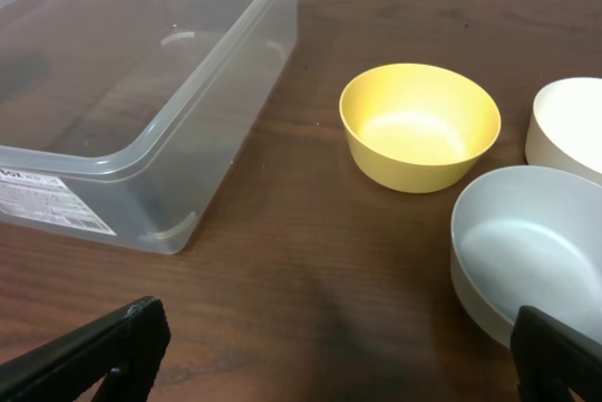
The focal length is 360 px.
Would it be wrong to say the white sticker at pixel x=37, y=201 is in the left half of the picture?
Answer: no
If you covered the right half of this photo with your hand, would most of the white sticker at pixel x=37, y=201 still be visible?
Answer: yes
